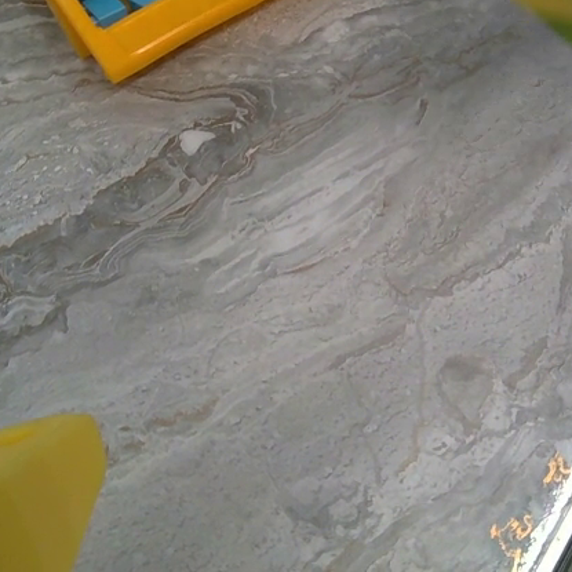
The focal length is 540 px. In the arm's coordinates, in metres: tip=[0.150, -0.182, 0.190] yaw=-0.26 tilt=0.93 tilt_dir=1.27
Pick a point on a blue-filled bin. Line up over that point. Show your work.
Blue-filled bin: at (163, 28)
Going straight down, the gripper lands at: (351, 497)
Gap right in the picture: about -0.120 m
Gap up in the picture: about 0.262 m
Picture right, in the arm's axes = (cos(yaw), sin(yaw)) = (cos(-0.26), sin(-0.26)) = (0.966, -0.257)
Picture up, in the arm's axes = (-sin(yaw), cos(yaw)) = (0.257, 0.966)
Move = gap right * picture right + gap up * picture up = -0.120 * (0.966, -0.257) + 0.262 * (0.257, 0.966) = (-0.049, 0.284) m
Goal = tip + move = (0.150, -0.182) + (-0.049, 0.284) = (0.101, 0.102) m
Length of the move = sqrt((-0.049)^2 + 0.284^2) = 0.288 m
Lined up already (within 0.02 m)? 0.288 >= 0.02, so no
